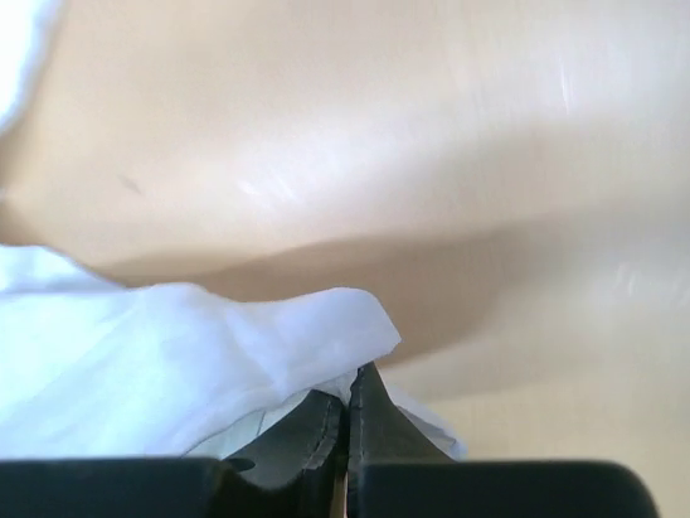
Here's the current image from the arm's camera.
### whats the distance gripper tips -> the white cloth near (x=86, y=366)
17.4 centimetres.

